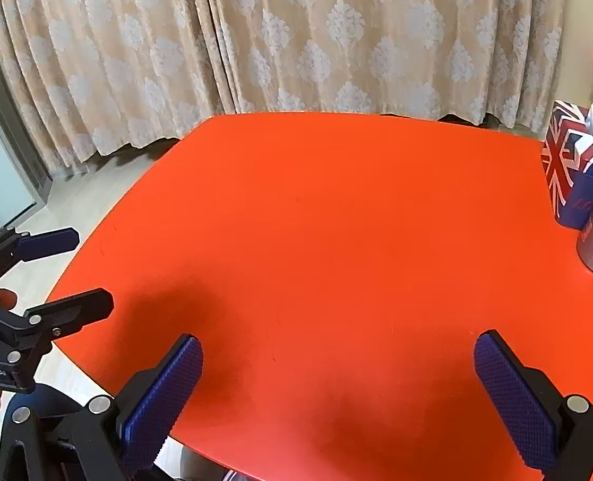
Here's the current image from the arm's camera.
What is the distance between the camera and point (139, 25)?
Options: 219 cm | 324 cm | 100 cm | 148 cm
100 cm

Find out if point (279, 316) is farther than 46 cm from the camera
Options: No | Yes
No

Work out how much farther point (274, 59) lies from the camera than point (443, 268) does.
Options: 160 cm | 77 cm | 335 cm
77 cm

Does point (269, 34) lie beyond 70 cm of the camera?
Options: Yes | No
Yes

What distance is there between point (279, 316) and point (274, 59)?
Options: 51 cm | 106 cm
106 cm

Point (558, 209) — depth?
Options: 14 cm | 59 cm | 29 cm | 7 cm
29 cm

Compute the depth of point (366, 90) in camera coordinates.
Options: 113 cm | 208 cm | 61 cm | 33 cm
113 cm

